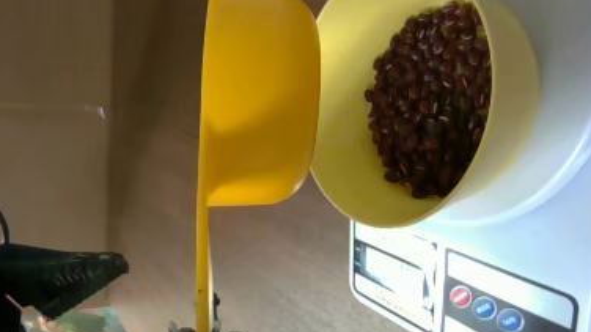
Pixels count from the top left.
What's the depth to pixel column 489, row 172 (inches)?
That's 8.3 in.
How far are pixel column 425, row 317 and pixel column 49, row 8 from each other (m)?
approx 0.821 m
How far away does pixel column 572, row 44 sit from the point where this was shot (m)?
0.216 m or so.
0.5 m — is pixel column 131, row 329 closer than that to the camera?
No.
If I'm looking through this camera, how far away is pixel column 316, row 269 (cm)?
Maybe 41.7 cm.
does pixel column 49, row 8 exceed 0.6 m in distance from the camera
Yes.
